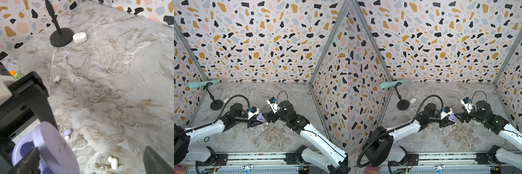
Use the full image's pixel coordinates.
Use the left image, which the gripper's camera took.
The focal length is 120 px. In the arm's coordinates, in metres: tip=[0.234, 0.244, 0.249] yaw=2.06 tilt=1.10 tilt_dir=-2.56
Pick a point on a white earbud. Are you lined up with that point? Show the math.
White earbud: at (113, 162)
Going straight down, the gripper lands at: (107, 169)
Offset right in the picture ≈ 0.014 m
Offset up in the picture ≈ 0.012 m
Picture right, in the arm's axes = (cos(yaw), sin(yaw)) = (cos(2.06), sin(2.06)) = (-0.470, 0.883)
Picture up, in the arm's axes = (-sin(yaw), cos(yaw)) = (-0.883, -0.470)
Move = offset right × picture right + offset up × picture up = 0.014 × (-0.470, 0.883) + 0.012 × (-0.883, -0.470) = (-0.017, 0.007) m
Goal = tip + move = (0.234, 0.244) + (-0.017, 0.007) = (0.217, 0.251) m
Distance to move = √((-0.017)² + 0.007²) = 0.018 m
Lined up (within 0.02 m)? 0.018 < 0.02, so yes
